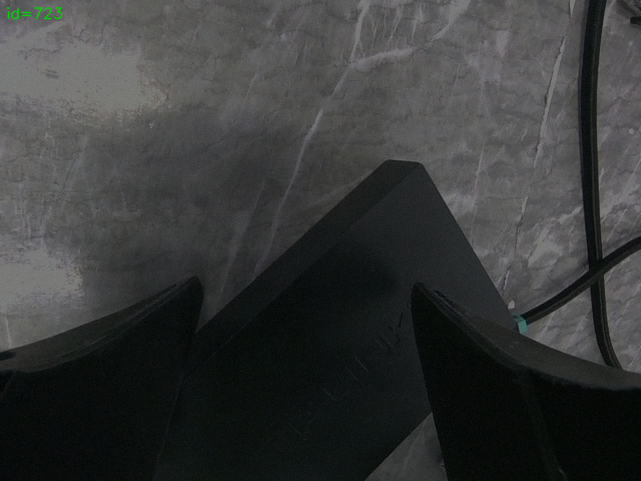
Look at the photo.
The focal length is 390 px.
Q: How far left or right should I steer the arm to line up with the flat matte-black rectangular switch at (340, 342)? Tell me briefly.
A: Should be 15 millimetres right.
